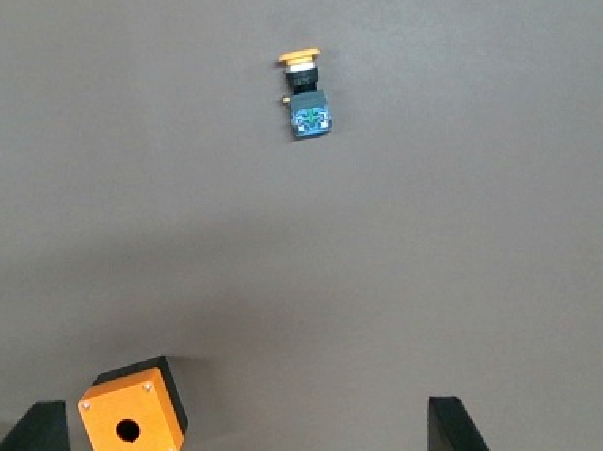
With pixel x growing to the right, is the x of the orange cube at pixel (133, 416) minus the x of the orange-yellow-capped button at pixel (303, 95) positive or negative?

Negative

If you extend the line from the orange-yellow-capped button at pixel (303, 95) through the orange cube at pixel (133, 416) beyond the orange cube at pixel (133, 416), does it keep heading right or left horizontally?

Left

